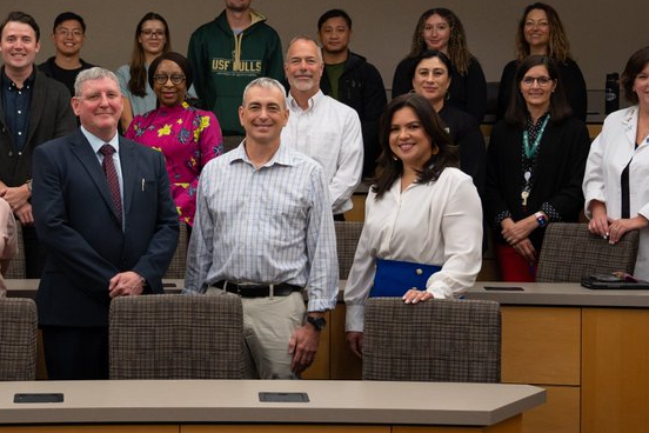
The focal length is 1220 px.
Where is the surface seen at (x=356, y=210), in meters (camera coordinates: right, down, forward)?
(0.16, -0.04, 6.33)

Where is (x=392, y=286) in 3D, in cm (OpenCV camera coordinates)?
(23, 23, 420)

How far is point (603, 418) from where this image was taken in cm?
474

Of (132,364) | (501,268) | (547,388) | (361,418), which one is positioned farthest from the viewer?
(501,268)

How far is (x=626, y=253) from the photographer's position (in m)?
5.21

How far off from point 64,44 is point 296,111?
144cm

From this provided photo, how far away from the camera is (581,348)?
4.71m

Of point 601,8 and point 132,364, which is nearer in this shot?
point 132,364

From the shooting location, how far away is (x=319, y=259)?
4.07m

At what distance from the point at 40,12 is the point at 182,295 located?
21.2ft

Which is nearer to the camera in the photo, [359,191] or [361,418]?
[361,418]

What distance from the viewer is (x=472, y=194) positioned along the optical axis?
410 centimetres

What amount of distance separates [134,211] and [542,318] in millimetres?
1670

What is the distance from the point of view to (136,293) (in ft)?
12.8

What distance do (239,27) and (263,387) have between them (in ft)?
11.3

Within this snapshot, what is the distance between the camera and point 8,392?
3291 mm

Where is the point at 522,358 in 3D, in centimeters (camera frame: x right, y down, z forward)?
(74, 53, 475)

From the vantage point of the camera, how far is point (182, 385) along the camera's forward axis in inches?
135

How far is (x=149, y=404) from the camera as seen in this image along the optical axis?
3.13m

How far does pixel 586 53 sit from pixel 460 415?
7518 mm

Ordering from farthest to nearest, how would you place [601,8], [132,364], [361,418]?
1. [601,8]
2. [132,364]
3. [361,418]

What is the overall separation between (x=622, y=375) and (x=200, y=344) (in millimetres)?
1739

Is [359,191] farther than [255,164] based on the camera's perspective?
Yes
